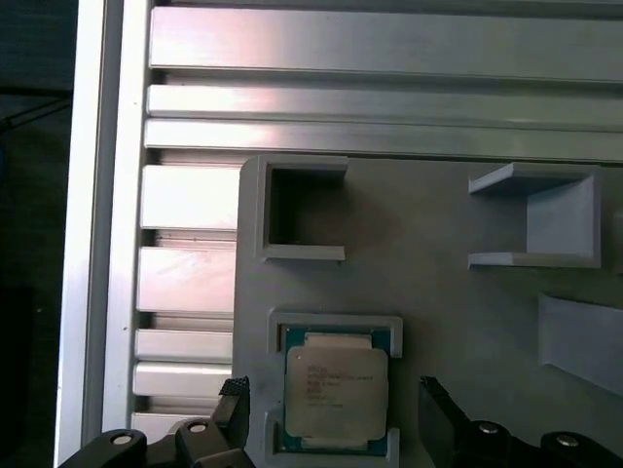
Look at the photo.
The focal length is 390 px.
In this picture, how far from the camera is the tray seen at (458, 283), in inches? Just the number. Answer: 7.0
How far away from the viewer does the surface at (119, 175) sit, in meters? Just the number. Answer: 0.188
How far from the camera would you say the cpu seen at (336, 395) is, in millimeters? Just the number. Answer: 161
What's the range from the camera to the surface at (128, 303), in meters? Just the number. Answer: 0.186
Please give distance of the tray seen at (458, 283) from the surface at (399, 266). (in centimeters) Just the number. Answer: 2.8
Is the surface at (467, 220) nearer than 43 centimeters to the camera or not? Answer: Yes
